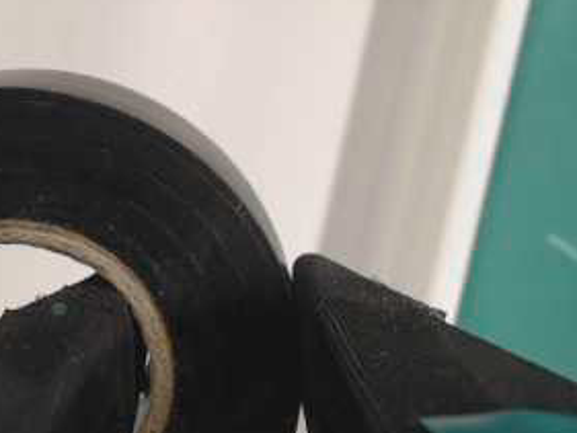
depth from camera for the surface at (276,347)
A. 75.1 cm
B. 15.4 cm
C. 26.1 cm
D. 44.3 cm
B.
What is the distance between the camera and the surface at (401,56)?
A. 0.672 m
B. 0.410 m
B.
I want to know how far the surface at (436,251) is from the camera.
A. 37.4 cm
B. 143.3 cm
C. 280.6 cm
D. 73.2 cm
A.
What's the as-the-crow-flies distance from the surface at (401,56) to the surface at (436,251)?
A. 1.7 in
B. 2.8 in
B.
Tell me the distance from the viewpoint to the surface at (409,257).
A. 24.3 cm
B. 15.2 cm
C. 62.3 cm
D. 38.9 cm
D.
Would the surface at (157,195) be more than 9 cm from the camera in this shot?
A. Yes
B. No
A.
